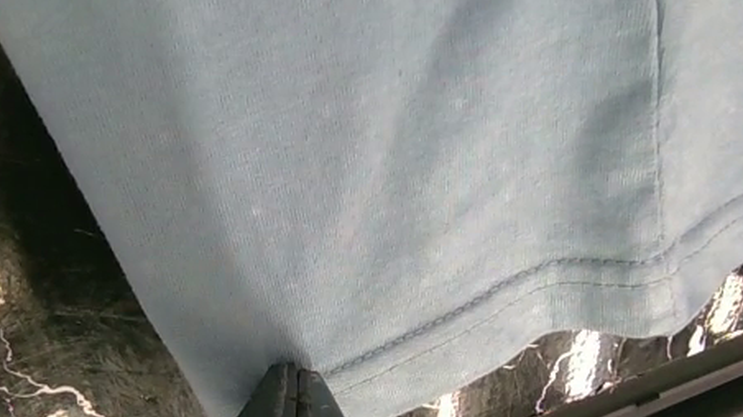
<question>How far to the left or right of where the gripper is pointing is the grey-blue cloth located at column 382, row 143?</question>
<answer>Close to 17 mm to the right.</answer>
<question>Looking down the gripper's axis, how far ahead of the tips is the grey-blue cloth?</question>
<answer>Approx. 25 mm.</answer>
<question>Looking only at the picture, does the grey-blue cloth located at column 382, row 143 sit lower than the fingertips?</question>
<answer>No.</answer>
